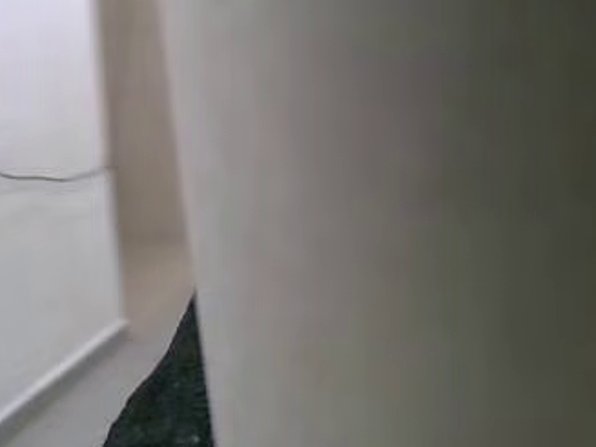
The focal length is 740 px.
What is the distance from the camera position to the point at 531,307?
5.0 centimetres

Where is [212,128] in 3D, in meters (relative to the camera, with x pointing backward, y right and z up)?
(-0.057, -0.006, 0.007)

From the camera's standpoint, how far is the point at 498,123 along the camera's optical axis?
47mm

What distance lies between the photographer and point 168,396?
0.07 m

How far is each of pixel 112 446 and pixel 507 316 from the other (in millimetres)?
41

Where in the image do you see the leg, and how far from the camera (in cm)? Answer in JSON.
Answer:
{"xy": [534, 176], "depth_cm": 4.7}

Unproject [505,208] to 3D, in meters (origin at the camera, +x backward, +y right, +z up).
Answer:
(-0.048, 0.014, 0.001)

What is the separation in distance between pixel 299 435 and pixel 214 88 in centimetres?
2.9

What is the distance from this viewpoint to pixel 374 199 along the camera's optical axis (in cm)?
5.1

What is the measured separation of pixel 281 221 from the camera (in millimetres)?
56

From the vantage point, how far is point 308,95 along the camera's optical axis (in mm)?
51

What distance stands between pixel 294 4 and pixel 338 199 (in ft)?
0.04

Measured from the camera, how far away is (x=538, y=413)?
5.3cm

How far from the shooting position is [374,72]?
0.05m
